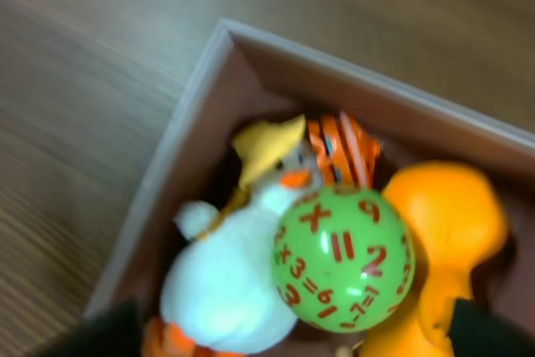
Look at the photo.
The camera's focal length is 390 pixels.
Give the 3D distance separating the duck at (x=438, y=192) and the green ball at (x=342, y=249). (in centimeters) About 6.8cm, straight-line.
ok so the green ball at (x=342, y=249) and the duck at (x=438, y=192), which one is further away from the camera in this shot That would be the duck.
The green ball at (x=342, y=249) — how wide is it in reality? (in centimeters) It's about 6.4cm across.
